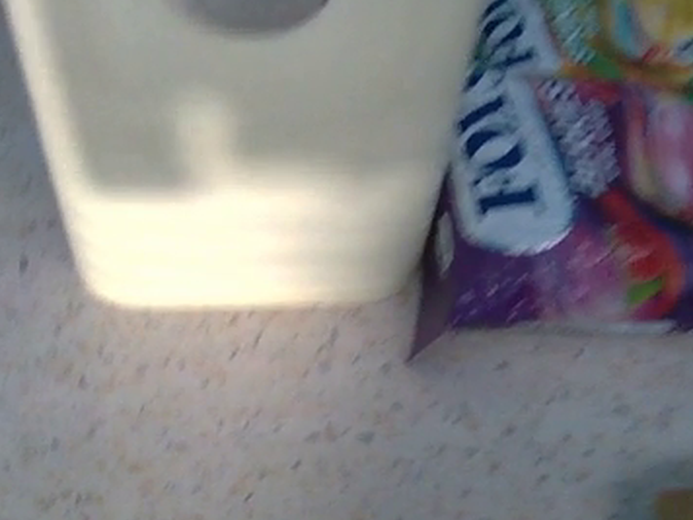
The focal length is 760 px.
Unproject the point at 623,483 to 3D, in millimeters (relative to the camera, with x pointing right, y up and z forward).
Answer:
(75, -60, 209)

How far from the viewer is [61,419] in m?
0.208

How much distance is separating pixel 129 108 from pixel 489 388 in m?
0.130

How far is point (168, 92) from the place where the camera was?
184mm

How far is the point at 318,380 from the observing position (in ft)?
0.742

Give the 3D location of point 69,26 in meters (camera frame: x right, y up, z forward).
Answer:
(-0.064, 0.054, 0.171)

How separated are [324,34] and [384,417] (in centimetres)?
10.7

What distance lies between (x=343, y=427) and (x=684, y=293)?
110 mm

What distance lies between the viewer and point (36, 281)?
24.6cm

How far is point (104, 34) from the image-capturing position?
0.566 ft

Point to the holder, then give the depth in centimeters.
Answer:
[242,36], 17.5 centimeters

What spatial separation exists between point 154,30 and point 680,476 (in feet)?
0.591

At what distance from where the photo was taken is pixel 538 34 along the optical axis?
34.7cm

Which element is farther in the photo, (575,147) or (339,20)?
(575,147)

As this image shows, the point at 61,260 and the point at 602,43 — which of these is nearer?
the point at 61,260

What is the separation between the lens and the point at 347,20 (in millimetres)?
177

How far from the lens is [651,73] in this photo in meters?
0.333

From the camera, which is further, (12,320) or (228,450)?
(12,320)
